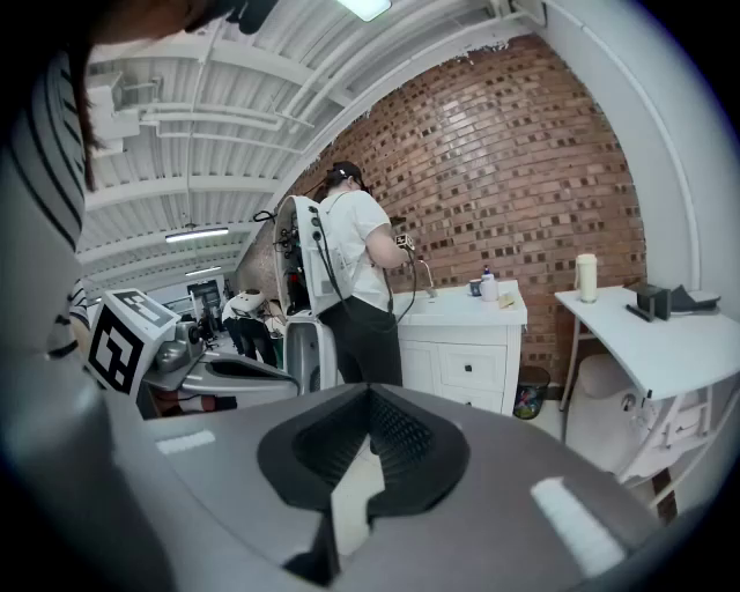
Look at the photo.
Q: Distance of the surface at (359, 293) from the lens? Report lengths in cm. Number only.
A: 65.5
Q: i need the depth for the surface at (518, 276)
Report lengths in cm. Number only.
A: 83.1
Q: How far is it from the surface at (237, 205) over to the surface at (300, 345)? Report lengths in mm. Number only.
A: 3196
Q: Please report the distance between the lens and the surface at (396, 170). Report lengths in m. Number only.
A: 1.123
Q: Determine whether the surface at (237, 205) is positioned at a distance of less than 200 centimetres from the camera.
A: No.
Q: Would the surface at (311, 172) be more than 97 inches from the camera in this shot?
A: No.
